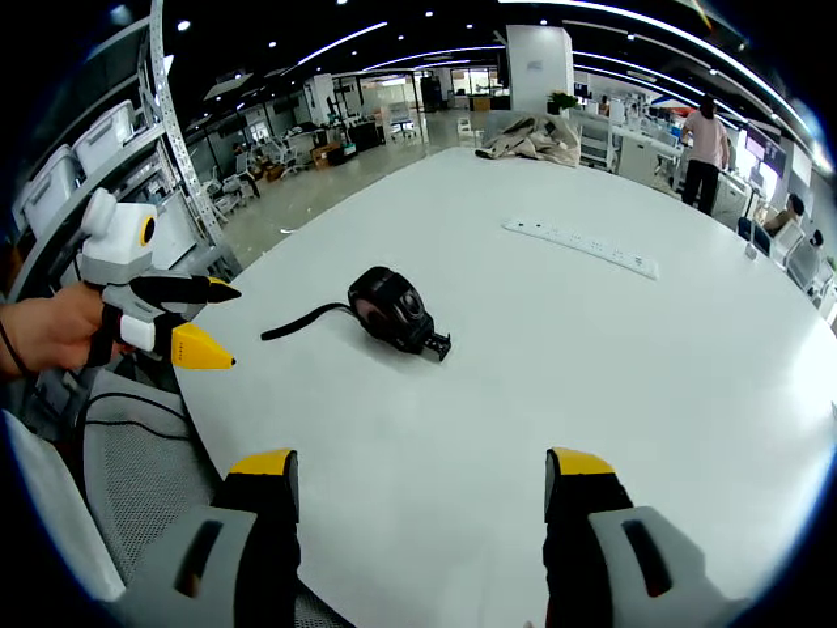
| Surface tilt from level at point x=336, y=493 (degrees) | 0° |
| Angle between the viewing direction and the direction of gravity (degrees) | 44° |
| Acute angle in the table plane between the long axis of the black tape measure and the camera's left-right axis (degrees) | 5° |
